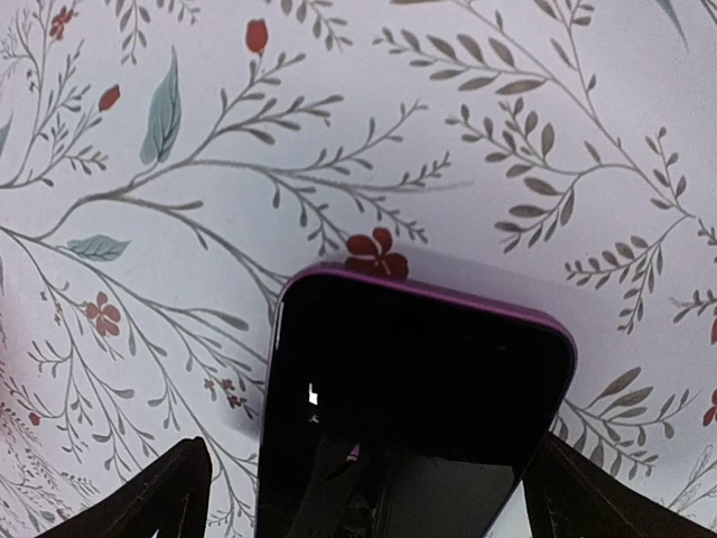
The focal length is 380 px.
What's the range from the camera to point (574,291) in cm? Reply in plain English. The depth is 8.4 cm.
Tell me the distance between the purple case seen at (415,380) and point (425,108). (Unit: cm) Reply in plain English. Looks like 6.2 cm.
